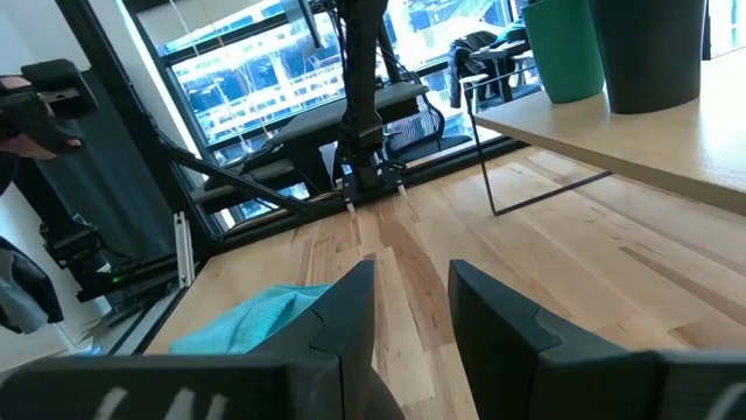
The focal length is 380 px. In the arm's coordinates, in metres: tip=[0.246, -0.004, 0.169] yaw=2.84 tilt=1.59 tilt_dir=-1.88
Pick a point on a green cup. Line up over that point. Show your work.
Green cup: pixel (561, 29)
Going straight down, the gripper lands: below the image
Error right in the image ≈ 0.185 m
Error up in the image ≈ 0.301 m
Image right, in the arm's axes = (cos(yaw), sin(yaw)) = (cos(2.84), sin(2.84)) = (-0.955, 0.297)
Image up, in the arm's axes = (-sin(yaw), cos(yaw)) = (-0.297, -0.955)
Move = error right × image right + error up × image up = 0.185 × (-0.955, 0.297) + 0.301 × (-0.297, -0.955) = (-0.266, -0.233) m
New position = tip + move = (0.246, -0.004) + (-0.266, -0.233) = (-0.020, -0.237) m
Distance to move = √((-0.266)² + (-0.233)²) = 0.354 m
Lined up already (within 0.02 m)? 0.354 ≥ 0.02, so no
